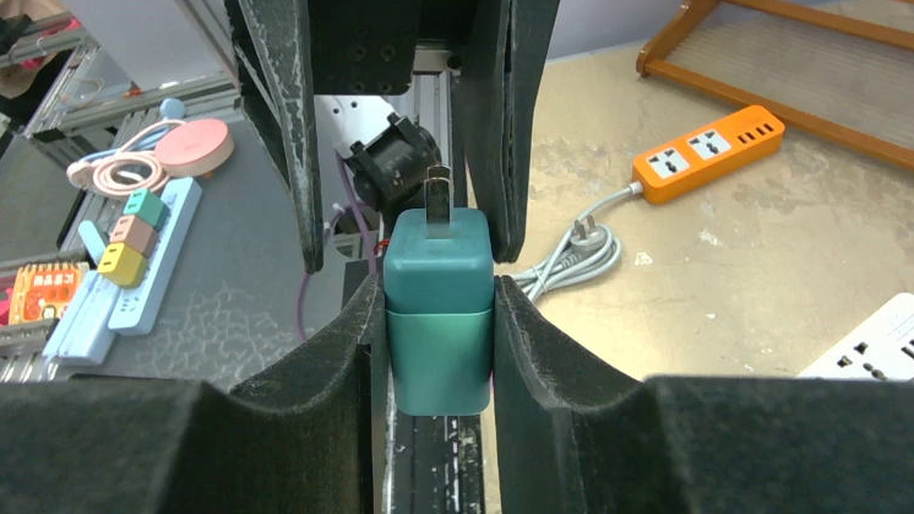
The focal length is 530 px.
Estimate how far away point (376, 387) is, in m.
0.104
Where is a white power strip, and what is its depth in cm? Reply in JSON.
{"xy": [902, 339], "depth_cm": 41.6}
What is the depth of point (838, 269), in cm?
48.9
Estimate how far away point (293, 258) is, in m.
0.656
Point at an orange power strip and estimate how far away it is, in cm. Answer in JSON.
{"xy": [739, 139], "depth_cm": 56.2}
